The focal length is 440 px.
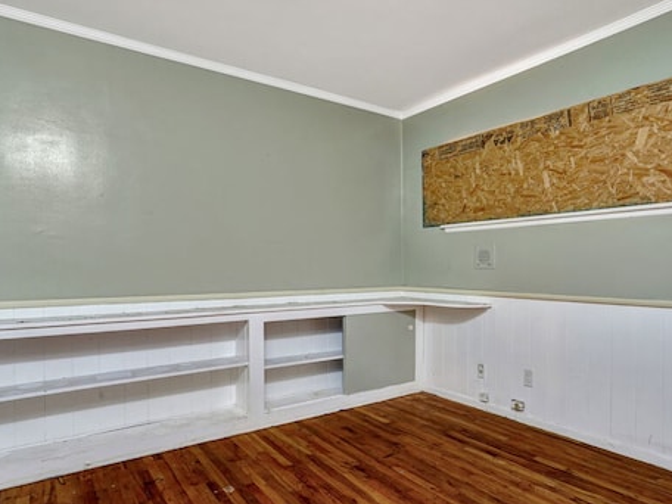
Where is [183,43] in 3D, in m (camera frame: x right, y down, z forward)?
(-1.03, -1.42, 3.11)

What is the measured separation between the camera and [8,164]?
2.76m

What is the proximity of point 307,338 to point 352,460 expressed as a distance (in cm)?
133

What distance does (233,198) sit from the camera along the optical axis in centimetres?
346

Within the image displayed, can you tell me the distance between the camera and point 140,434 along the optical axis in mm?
2882

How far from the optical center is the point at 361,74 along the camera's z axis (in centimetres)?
354

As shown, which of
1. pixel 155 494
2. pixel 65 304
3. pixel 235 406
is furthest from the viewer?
pixel 235 406

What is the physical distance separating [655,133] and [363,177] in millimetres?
2323

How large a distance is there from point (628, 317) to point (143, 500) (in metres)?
2.93

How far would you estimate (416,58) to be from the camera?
10.6 ft

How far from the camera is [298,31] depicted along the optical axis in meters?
2.92

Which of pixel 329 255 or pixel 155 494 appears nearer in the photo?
pixel 155 494

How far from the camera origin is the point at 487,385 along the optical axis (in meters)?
3.43

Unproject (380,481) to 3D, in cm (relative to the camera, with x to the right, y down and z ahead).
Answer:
(25, 127, 236)

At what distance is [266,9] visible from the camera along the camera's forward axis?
268 cm

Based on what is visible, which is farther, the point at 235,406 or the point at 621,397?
the point at 235,406

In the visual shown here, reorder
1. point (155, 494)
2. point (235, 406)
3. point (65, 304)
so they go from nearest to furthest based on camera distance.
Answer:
point (155, 494), point (65, 304), point (235, 406)

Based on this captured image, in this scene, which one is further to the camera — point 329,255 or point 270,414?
point 329,255

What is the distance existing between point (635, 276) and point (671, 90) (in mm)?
1086

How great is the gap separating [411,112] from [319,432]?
304 cm

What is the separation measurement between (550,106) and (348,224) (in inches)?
74.4

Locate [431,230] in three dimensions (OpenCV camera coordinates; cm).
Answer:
(90, -20, 405)

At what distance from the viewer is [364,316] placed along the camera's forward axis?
372 cm
